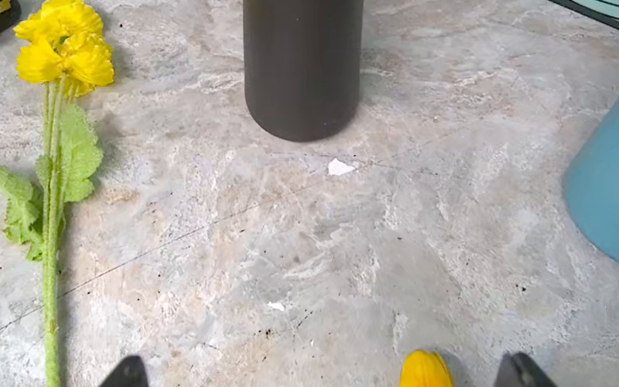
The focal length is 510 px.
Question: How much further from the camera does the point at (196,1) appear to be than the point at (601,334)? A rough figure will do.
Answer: 15 cm.

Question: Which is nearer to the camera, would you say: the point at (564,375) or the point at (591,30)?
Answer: The point at (564,375).

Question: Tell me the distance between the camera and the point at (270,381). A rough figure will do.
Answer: 34 cm.

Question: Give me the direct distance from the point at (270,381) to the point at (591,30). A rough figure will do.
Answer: 45 cm.

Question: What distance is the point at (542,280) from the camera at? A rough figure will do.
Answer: 38 cm.

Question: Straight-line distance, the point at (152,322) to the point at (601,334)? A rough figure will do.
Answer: 30 cm.

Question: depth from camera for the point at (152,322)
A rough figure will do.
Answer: 35 cm.

